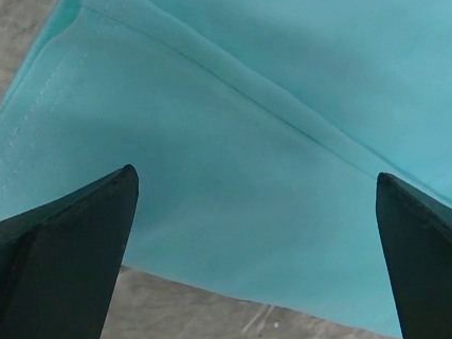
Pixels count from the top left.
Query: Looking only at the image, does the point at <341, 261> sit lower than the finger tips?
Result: yes
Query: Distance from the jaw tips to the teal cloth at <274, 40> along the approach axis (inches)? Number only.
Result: 3.0
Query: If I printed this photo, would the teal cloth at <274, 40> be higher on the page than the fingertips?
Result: yes
